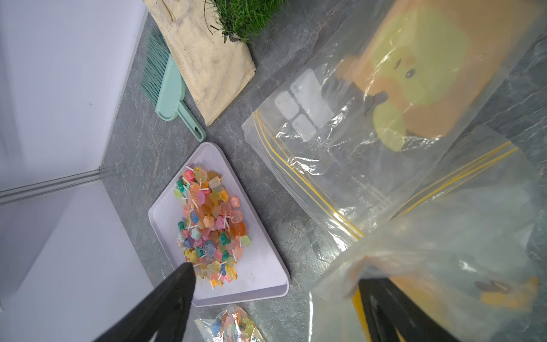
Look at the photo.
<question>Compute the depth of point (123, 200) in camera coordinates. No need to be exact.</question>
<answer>Around 61 cm</answer>
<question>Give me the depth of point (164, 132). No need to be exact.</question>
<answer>Around 40 cm</answer>
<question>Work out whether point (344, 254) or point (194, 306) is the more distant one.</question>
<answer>Point (194, 306)</answer>
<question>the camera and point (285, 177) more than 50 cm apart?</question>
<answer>No</answer>
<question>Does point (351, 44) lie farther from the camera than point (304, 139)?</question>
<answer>No</answer>
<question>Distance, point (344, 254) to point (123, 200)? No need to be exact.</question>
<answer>Around 68 cm</answer>
